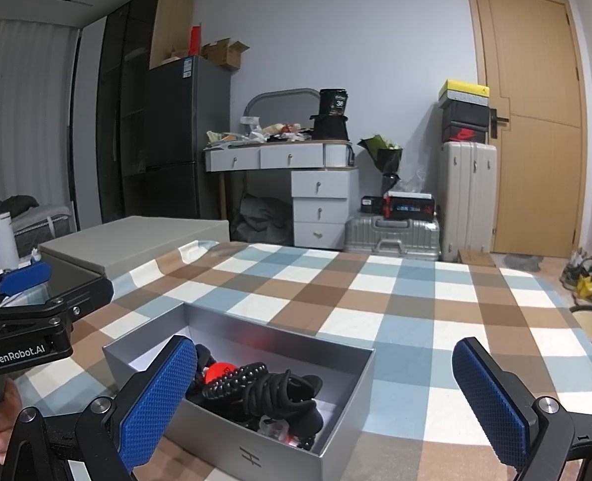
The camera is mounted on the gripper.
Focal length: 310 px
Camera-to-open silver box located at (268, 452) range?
Around 0.12 meters
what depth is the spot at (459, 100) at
Around 1.39 meters
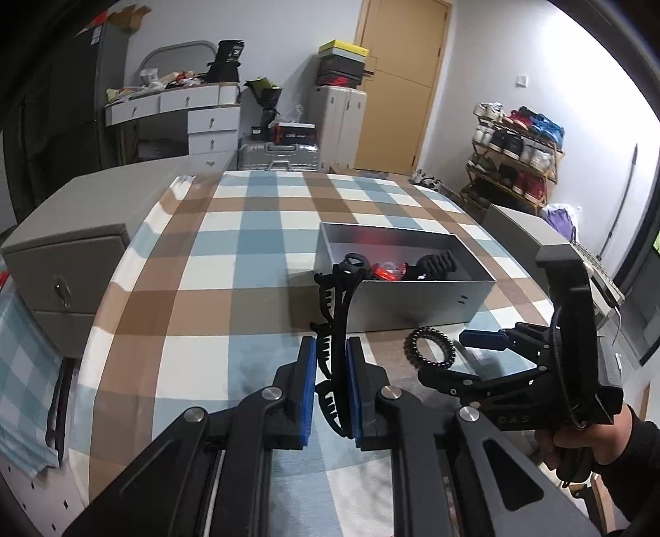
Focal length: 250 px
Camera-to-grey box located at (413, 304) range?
Around 0.22 meters
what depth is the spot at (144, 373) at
Around 0.16 meters
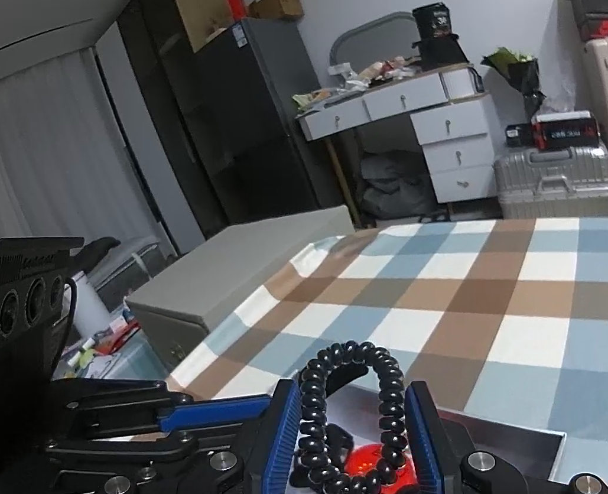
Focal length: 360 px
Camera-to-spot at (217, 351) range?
Around 0.45 meters
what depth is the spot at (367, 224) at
Around 2.05 meters
